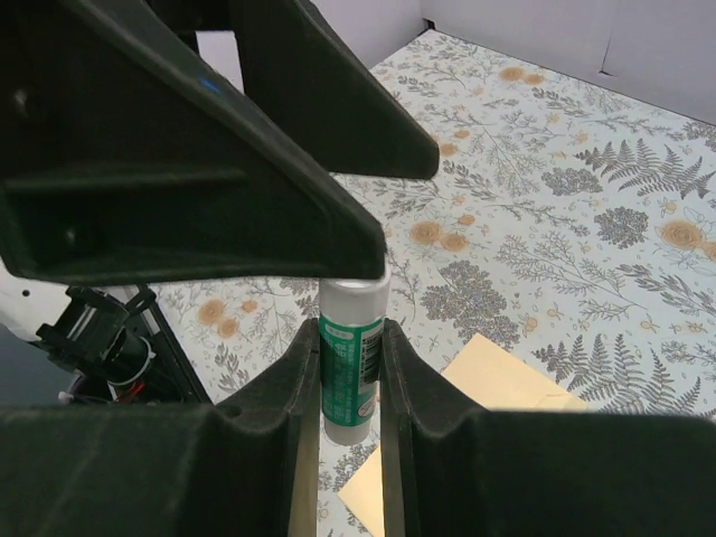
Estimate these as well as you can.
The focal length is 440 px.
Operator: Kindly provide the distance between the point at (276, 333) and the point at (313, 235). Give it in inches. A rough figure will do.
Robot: 18
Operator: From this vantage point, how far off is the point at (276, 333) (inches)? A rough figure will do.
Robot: 21
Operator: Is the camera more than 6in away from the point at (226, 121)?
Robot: no
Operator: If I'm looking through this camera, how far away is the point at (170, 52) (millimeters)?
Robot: 83
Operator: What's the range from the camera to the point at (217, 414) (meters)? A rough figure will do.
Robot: 0.03
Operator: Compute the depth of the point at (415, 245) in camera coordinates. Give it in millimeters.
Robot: 568
